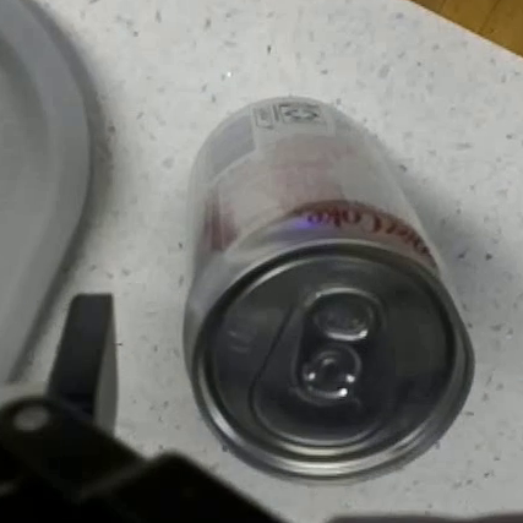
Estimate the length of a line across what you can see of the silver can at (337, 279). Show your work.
True size ≈ 5.0 cm
Endpoints: (184, 340), (428, 244)
Size in the image = √((428 - 184)² + (340 - 244)²) = 262 px
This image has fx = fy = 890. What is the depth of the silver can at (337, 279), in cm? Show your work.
Distance from the camera = focal length · true size / size in the image = 890 · 5.0 / 262 = 17.0 cm
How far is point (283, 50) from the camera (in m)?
0.25
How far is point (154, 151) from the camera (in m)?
0.26
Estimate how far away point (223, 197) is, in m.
0.20
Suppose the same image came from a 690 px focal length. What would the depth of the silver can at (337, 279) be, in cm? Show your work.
Distance from the camera = focal length · true size / size in the image = 690 · 5.0 / 262 = 13.2 cm
